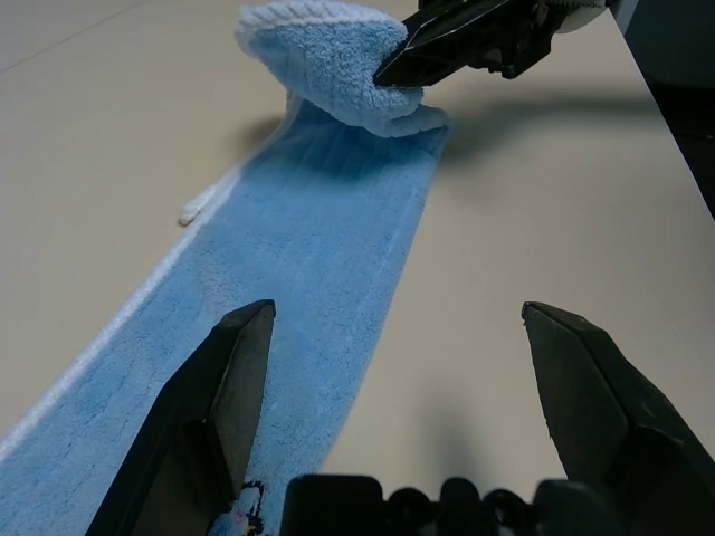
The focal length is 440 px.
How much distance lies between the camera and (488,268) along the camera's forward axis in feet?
0.772

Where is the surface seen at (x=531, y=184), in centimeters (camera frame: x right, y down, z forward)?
(11.1, -5.5, 28.4)

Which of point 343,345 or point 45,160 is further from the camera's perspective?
point 45,160

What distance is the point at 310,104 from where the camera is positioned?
33.5cm

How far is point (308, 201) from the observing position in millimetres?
265

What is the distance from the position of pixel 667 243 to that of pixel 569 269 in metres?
0.065

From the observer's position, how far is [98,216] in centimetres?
25.8

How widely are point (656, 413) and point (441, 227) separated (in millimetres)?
188

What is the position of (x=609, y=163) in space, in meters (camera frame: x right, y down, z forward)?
(0.172, -0.073, 0.300)

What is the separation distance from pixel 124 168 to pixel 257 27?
129 mm

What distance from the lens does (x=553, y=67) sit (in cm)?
40.4

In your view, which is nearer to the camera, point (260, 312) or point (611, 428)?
point (611, 428)

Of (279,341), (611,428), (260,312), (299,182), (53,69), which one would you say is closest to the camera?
(611,428)

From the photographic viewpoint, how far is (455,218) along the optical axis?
10.33 inches

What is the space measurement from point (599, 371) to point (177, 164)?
0.282 metres

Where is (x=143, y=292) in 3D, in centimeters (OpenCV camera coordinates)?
(-10.6, 1.1, 21.8)

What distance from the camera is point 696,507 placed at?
2.55 inches

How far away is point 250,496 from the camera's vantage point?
0.512 ft

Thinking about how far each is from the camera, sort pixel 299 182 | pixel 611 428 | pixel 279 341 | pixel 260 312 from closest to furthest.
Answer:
1. pixel 611 428
2. pixel 260 312
3. pixel 279 341
4. pixel 299 182

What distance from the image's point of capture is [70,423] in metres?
0.172

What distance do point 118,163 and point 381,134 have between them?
177 millimetres

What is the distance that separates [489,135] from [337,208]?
0.458 ft

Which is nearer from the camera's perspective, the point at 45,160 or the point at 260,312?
the point at 260,312
